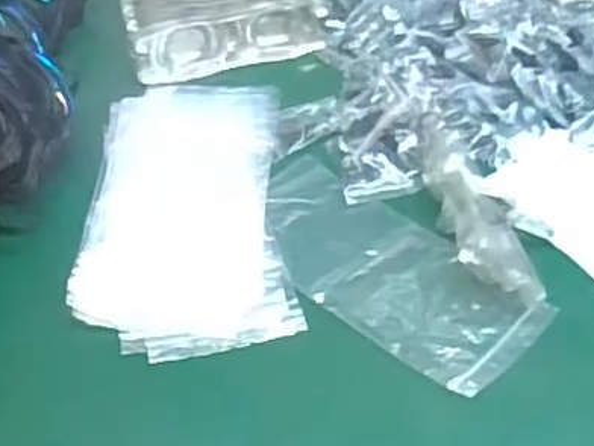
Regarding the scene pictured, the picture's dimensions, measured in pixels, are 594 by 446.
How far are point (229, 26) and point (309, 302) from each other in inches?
11.02

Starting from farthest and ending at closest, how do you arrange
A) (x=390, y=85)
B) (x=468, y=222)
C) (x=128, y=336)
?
(x=390, y=85), (x=468, y=222), (x=128, y=336)

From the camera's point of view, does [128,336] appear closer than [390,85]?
Yes

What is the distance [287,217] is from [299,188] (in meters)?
0.030

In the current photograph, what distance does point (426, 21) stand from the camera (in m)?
0.724

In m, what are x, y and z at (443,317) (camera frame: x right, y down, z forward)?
(0.089, 0.059, 0.532)

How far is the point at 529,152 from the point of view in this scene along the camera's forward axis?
0.636 meters

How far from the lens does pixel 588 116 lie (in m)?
0.657

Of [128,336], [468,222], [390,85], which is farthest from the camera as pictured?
[390,85]

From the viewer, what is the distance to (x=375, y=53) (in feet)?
2.278

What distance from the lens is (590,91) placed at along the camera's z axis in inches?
26.59

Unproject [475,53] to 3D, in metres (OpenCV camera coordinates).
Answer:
(0.136, -0.129, 0.690)

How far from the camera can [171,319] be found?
1.695ft

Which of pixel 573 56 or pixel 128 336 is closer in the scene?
pixel 128 336

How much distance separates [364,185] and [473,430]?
0.191m

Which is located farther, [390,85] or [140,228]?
[390,85]

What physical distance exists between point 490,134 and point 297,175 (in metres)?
0.144

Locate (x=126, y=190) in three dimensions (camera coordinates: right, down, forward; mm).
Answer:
(-119, -22, 593)

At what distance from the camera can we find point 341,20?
29.27 inches

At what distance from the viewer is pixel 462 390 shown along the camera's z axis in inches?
19.16

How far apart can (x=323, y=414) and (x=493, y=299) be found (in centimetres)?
12.9

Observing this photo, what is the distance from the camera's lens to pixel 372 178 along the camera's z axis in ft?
1.996

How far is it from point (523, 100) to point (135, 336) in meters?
0.345
